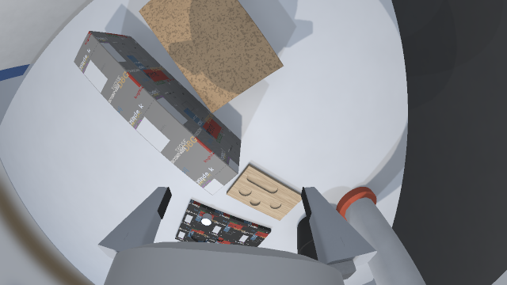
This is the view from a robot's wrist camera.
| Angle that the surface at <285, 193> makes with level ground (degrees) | 1 |
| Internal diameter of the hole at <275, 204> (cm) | 2 |
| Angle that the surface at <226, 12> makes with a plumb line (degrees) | 90 |
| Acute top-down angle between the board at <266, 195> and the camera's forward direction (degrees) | 51 |
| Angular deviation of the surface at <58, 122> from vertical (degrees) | 90 |
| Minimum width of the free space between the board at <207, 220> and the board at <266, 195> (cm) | 3 |
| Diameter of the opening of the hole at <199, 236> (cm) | 4 |
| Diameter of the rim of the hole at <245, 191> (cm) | 2 |
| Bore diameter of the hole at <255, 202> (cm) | 2 |
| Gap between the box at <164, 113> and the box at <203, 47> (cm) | 2 |
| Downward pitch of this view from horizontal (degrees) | 67 |
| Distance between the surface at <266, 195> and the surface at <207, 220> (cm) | 12 |
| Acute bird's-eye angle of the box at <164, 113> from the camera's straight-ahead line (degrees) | 41 |
